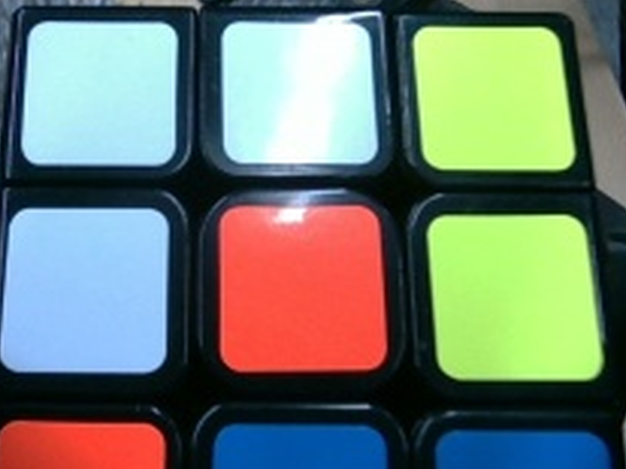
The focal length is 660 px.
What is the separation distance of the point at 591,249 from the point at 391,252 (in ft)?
0.073

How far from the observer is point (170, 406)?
0.230 ft

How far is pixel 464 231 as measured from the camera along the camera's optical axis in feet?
0.248

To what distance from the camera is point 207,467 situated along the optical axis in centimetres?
6.9

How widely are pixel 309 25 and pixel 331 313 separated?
0.111 feet

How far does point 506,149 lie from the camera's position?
0.078 m

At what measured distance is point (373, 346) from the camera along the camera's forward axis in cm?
7.2

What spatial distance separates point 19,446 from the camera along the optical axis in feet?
0.219

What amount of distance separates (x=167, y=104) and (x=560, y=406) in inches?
2.09

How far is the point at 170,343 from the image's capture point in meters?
0.070

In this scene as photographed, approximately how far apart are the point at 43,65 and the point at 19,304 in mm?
28

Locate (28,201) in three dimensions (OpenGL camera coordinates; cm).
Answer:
(-3.2, 0.4, -7.0)

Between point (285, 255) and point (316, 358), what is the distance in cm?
1.1

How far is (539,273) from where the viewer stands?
0.250 ft

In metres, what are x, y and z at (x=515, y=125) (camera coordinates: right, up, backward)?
(0.023, 0.013, -0.078)

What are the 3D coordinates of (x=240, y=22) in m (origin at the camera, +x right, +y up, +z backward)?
(-0.009, 0.025, -0.077)

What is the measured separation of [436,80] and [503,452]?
0.134 feet

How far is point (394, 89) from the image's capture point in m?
0.077
